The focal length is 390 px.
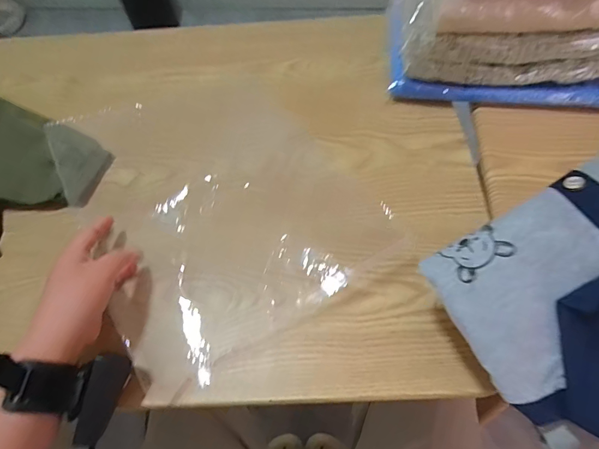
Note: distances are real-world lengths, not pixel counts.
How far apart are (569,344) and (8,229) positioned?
57.0 cm

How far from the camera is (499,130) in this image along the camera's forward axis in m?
0.50

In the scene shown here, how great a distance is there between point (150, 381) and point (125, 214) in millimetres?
196

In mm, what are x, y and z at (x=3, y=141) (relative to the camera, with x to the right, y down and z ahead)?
(-399, -112, 520)

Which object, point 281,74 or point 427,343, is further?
point 281,74

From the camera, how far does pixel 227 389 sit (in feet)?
1.16

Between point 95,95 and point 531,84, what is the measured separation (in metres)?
0.63

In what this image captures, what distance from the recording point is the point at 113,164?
1.637 ft

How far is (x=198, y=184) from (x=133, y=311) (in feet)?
0.54

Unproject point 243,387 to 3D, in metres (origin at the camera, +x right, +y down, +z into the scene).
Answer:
(-0.052, 0.149, 0.355)

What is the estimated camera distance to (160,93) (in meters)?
0.58

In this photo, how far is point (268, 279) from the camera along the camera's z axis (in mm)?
408

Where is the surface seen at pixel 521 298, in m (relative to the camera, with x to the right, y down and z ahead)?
(0.160, 0.053, 0.278)

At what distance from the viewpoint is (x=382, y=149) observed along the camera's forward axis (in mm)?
497

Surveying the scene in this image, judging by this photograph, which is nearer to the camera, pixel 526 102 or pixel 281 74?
pixel 526 102

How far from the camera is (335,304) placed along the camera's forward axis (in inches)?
15.21

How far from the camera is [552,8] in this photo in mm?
417

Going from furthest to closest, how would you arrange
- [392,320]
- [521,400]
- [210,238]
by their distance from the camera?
1. [210,238]
2. [392,320]
3. [521,400]

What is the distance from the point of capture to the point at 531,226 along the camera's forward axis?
0.924 feet

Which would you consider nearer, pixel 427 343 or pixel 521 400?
pixel 521 400

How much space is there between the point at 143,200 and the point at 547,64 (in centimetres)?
52.1

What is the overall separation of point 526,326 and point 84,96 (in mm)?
665

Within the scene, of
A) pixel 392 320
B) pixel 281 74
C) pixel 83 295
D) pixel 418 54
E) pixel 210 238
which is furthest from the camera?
pixel 281 74
